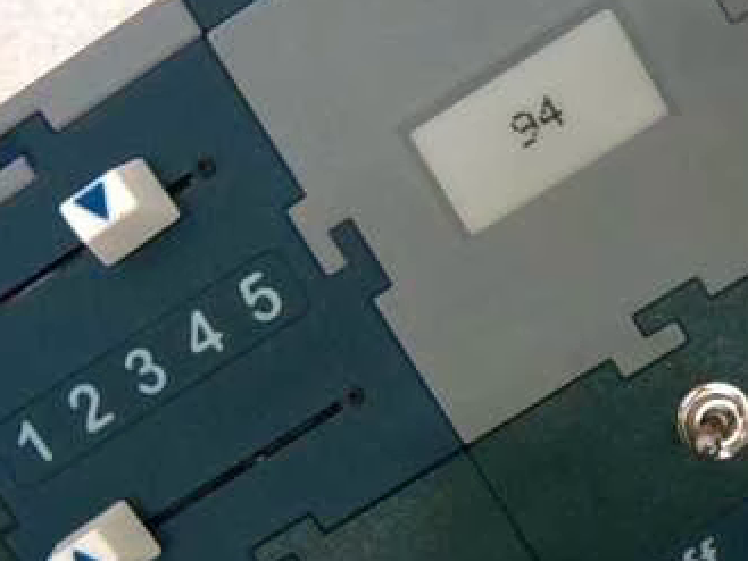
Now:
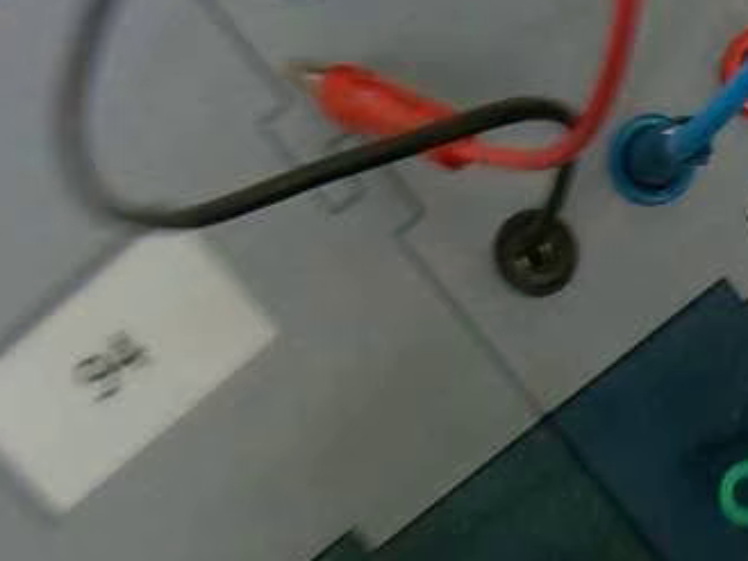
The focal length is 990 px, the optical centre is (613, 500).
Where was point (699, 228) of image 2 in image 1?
out of view
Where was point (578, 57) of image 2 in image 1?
out of view
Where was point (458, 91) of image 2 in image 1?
out of view
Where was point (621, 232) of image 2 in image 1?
out of view
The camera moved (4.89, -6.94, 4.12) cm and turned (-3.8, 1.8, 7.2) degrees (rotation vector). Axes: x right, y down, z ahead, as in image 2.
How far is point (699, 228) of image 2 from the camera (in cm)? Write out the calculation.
Match in image 1: out of view, so can't triangulate
Estimated depth ≈ 16.1 cm
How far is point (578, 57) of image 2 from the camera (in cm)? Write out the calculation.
Match in image 1: out of view, so can't triangulate
Estimated depth ≈ 15.3 cm
